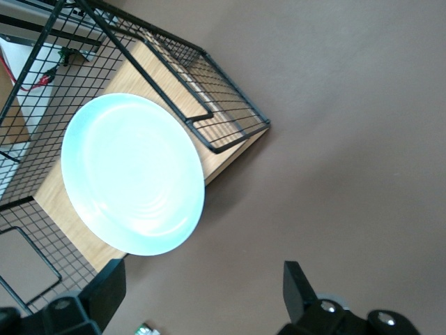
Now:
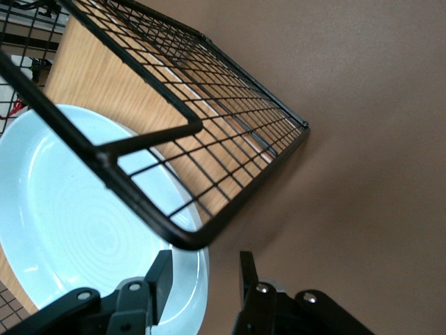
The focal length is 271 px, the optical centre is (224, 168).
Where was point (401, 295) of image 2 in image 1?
[319, 241]
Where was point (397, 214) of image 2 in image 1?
[321, 186]
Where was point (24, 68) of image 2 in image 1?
[57, 53]
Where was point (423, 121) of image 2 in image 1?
[339, 127]
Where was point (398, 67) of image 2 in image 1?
[328, 91]
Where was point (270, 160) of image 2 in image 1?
[242, 135]
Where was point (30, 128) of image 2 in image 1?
[100, 104]
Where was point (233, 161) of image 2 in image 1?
[223, 134]
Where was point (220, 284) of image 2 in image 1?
[197, 234]
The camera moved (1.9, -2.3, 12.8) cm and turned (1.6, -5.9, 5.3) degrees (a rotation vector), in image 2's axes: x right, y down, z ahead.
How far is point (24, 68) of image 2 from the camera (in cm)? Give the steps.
Match in image 1: (57, 53)
Lens distortion: small
With the camera's turn undone = (57, 53) rotated by (-1.6, 5.9, -5.3) degrees = (86, 82)
Parallax in x = 86 − 24 = 62 px
Pixels from centre = 86 − 224 = -138 px
Depth = (focal length × move right − pixels from centre × move ahead) ÷ parallax = (271 × 1.9 − (-138) × 12.8) ÷ 62 = (514.9 − (-1766.4)) ÷ 62 = 2281.3 ÷ 62 = 36.8 cm
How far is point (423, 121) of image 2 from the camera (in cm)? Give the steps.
Match in image 1: (339, 127)
Lens distortion: small
With the camera's turn undone = (339, 127) rotated by (-1.6, 5.9, -5.3) degrees = (369, 121)
Parallax in x = 369 − 423 = -54 px
Pixels from centre = 369 − 224 = 145 px
Depth = (focal length × move right − pixels from centre × move ahead) ÷ parallax = (271 × 1.9 − 145 × 12.8) ÷ (-54) = (514.9 − 1856) ÷ (-54) = -1341.1 ÷ (-54) = 24.8 cm
